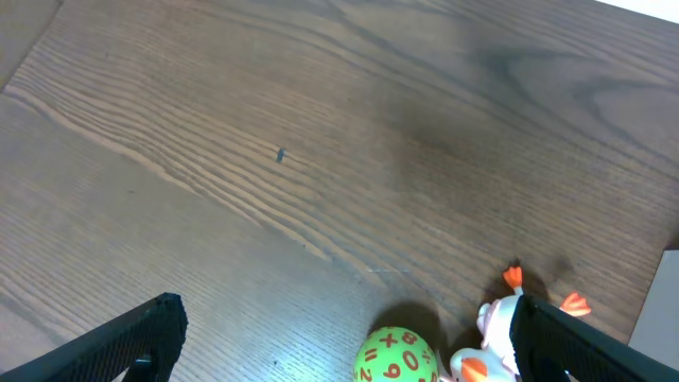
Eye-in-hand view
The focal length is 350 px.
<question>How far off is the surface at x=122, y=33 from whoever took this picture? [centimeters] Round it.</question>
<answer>Somewhere near 42 cm.</answer>
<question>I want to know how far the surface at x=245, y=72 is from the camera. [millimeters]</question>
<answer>It's roughly 383 mm from the lens.</answer>
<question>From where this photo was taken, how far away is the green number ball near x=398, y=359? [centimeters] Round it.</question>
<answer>Looks like 25 cm.</answer>
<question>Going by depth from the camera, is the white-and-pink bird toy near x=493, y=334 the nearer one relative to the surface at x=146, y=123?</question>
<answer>yes</answer>
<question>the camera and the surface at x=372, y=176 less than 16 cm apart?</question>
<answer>no</answer>
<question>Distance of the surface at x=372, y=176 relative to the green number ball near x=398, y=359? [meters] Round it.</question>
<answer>Close to 0.16 m.</answer>
